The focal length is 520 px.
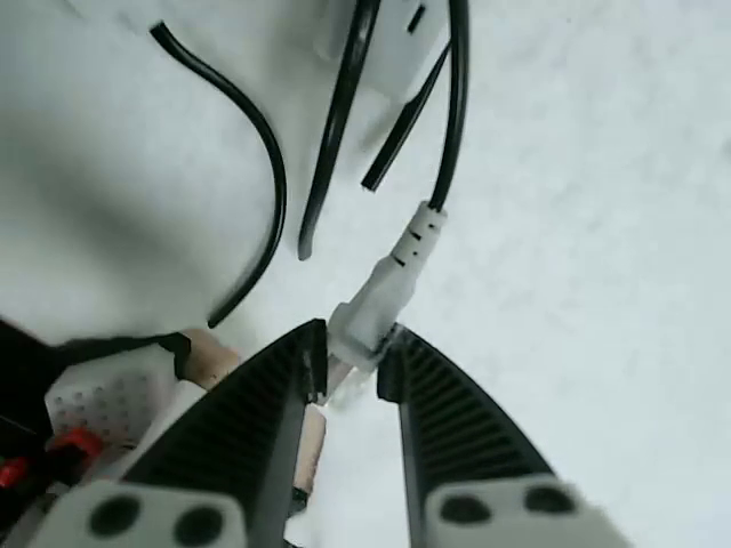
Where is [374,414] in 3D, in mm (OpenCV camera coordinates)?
(6, 63, 220)

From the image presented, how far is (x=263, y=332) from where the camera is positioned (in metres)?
0.203

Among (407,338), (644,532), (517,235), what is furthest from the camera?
(644,532)

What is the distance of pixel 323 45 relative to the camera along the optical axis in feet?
0.444

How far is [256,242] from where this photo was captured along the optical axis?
0.596 feet

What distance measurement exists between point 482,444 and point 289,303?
0.115 metres

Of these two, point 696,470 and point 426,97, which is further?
point 696,470

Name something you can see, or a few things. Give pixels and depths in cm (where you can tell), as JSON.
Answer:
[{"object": "small white two-prong plug", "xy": [377, 305]}, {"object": "white outlet block", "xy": [394, 64], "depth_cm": 12.9}]

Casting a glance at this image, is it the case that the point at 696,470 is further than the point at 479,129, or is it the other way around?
the point at 696,470

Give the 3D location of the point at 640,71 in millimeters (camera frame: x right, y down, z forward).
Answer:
(78, -54, 144)

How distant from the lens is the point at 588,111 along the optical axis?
15.0 centimetres

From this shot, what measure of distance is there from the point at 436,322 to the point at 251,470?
0.387ft

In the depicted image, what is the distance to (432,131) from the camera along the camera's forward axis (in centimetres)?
15.7

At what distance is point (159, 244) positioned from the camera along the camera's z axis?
185 millimetres

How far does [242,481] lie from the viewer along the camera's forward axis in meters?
0.083

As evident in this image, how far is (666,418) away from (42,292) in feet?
0.815

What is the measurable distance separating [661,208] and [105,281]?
194 mm

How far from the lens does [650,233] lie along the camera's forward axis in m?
0.167
